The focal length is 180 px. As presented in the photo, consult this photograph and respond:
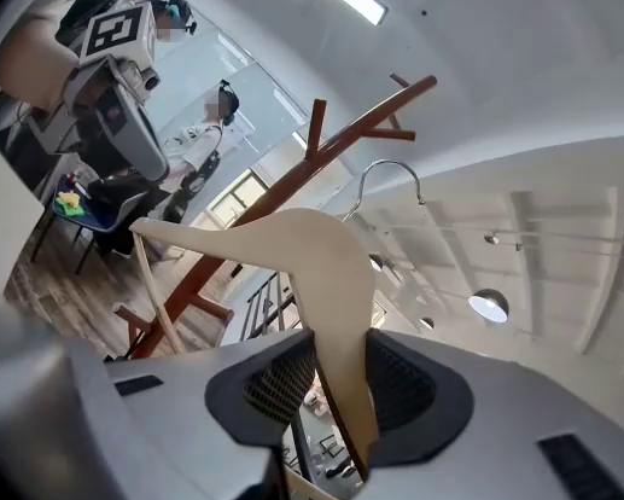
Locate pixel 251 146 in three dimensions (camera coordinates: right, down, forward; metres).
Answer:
(-0.749, -1.211, 1.979)

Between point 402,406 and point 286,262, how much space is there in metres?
0.102

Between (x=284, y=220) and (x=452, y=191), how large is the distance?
1.284 metres

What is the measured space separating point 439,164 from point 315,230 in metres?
1.448

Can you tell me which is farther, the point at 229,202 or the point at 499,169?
the point at 229,202

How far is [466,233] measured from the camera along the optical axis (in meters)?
2.521

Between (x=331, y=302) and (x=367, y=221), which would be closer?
(x=331, y=302)

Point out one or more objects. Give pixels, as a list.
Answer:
- hook [388, 161]

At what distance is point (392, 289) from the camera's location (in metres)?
5.156

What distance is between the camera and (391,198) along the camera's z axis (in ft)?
5.200

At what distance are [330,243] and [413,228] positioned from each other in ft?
14.215

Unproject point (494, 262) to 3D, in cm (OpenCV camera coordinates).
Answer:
(330.3, 28.2, 236.1)

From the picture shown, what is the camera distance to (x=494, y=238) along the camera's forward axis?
62.85 inches

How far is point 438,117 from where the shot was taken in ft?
5.377

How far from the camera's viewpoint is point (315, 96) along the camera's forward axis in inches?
78.87

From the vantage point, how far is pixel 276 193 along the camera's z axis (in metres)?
0.265

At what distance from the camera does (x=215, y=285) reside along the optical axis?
102.55 inches

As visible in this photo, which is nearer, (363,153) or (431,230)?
(363,153)
